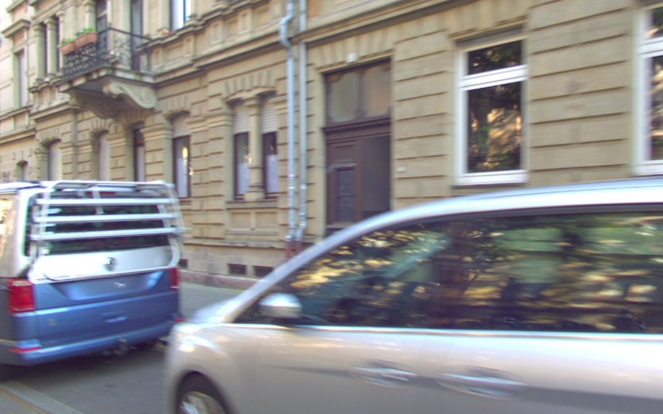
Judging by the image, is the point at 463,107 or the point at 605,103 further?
the point at 463,107

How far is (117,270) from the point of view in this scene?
5.33 meters

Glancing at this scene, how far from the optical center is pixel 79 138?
15.8 m

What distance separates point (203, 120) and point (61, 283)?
7.39 m

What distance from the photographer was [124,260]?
214 inches

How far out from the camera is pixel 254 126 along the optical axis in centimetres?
1078

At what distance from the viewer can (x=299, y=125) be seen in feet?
32.3

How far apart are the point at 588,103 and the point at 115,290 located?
5.88 m

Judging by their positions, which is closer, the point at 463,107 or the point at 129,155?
the point at 463,107

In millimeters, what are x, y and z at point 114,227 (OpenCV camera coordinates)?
(-2174, 205, 5376)

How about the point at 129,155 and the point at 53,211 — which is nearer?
the point at 53,211

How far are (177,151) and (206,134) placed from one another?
1769 mm

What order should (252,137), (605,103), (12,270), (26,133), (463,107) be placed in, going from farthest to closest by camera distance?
(26,133), (252,137), (463,107), (605,103), (12,270)

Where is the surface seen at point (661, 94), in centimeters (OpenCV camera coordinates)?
(416, -138, 695)

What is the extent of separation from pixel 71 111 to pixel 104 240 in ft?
40.3

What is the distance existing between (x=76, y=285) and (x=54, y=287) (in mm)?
291

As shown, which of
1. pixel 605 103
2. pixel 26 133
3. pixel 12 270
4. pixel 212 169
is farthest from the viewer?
pixel 26 133

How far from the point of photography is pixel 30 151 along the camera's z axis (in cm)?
1838

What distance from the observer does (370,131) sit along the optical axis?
9.21 metres

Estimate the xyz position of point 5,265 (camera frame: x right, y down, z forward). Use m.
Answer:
(-2.90, 0.51, 4.76)

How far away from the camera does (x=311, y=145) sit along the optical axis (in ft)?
32.2

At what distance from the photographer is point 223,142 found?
11.3m

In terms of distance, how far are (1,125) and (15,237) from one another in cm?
1836
